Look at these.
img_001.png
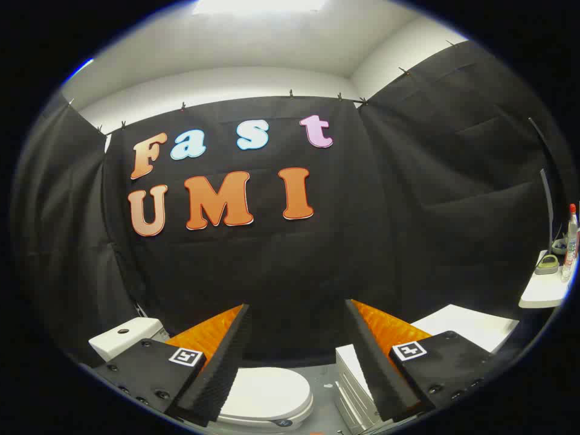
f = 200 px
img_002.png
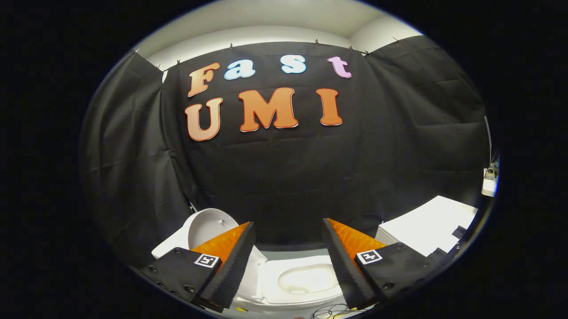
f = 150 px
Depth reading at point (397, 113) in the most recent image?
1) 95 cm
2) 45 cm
1
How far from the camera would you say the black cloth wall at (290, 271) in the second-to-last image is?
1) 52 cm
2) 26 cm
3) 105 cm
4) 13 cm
3
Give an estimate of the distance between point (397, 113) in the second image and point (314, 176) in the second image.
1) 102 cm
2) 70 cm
1
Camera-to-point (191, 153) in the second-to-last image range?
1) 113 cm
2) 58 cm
1
